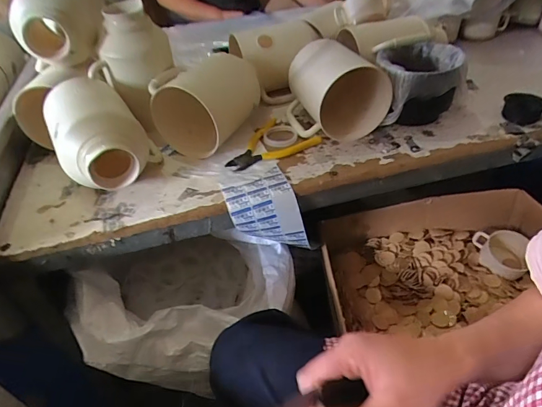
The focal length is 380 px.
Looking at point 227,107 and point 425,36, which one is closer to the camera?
point 425,36

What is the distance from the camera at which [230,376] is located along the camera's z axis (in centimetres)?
48.2

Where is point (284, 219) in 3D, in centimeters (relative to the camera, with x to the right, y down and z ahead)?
(2.2, 2.5, 60.5)

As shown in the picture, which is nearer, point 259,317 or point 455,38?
point 259,317

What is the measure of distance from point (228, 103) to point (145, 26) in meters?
0.281

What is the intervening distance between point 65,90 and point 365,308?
0.652 meters

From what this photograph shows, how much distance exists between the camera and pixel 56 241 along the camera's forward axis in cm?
54.8

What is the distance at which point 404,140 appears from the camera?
67.8 centimetres

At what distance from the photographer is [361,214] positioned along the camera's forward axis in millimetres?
782

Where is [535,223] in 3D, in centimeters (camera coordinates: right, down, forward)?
(54.2, 4.0, 77.4)

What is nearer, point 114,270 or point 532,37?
point 114,270

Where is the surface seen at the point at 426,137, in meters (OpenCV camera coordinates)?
(0.280, -0.119, 0.679)

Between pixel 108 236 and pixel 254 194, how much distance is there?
8.91 inches

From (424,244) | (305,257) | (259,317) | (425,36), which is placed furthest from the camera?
(305,257)

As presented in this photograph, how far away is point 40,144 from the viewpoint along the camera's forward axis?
0.717 meters

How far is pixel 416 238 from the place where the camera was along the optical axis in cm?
81.5

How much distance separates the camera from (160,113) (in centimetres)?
67.4

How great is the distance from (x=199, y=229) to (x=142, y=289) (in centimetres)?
30.1

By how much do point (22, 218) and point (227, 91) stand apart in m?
0.508

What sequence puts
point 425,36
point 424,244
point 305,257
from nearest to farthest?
point 425,36 → point 424,244 → point 305,257

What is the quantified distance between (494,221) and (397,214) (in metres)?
0.211

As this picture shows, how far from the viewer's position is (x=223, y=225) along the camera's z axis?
0.604 metres

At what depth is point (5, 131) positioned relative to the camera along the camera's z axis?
2.182ft
